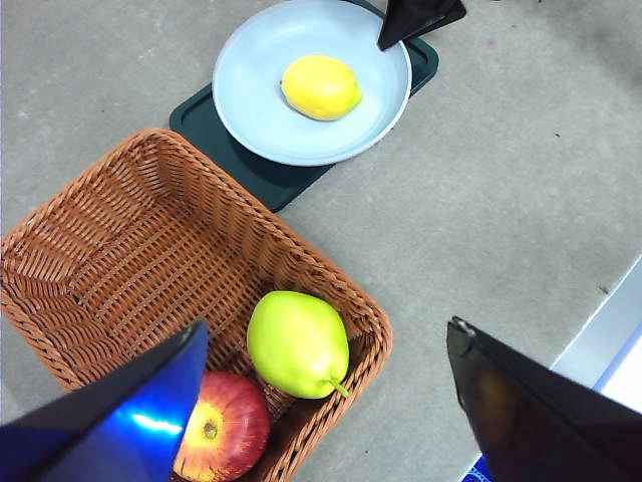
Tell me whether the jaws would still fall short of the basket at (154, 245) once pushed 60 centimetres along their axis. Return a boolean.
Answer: False
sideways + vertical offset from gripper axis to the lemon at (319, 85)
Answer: 0.4 inches to the left, 2.3 inches up
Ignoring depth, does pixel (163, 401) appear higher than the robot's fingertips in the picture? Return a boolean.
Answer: False
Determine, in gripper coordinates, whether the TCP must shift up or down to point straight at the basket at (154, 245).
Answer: Down
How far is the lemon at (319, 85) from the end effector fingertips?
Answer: 14.3 inches
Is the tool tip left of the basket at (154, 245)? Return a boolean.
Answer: False
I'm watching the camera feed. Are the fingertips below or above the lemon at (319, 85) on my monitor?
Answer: Below
